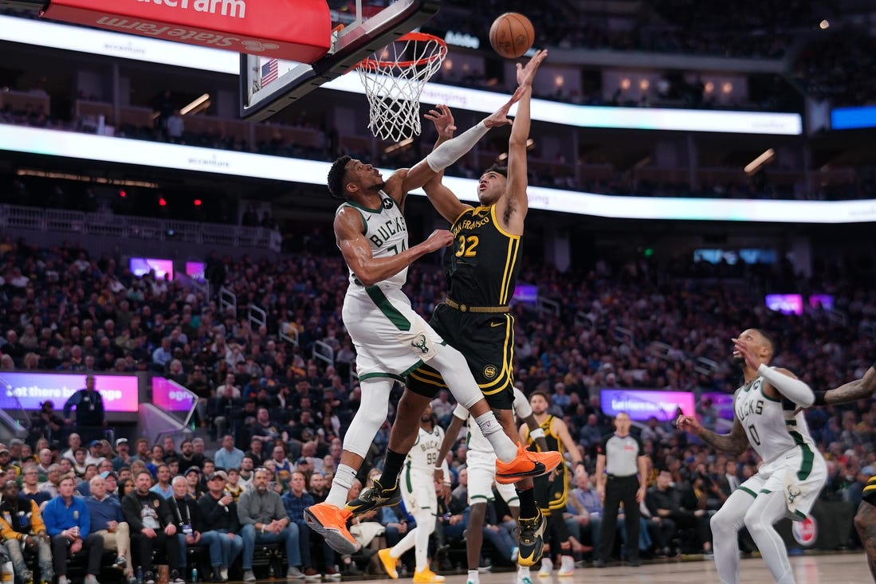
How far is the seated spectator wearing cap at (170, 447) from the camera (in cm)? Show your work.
Opposite edges: (165, 436), (172, 458)
Physical size ≈ 32.9 cm
Size in the image = √((172 − 165)² + (458 − 436)²) = 23 px
Focal length ≈ 990 px
Distance from the camera = focal length × physical size ÷ size in the image = 990 × 32.9 ÷ 23 = 1416.1 cm
